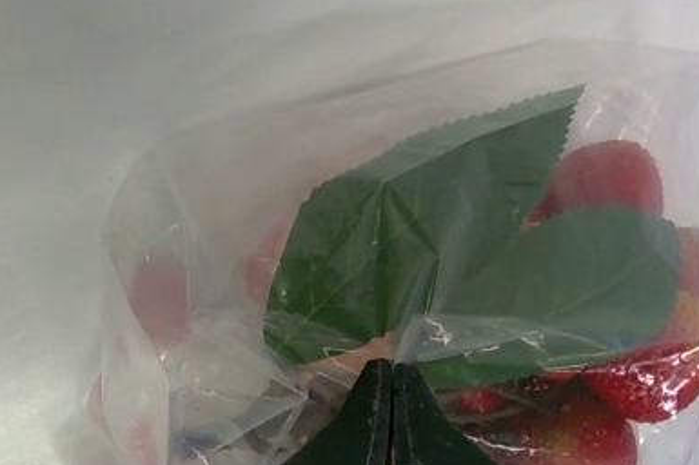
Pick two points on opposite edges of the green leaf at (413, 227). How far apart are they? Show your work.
True span ≈ 8.3 cm
Opposite edges: (267, 305), (561, 150)
Span in the image = √((561 - 267)² + (305 - 150)²) = 332 px
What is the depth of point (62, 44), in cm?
15.0
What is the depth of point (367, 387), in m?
0.126
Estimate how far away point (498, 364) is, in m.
0.156
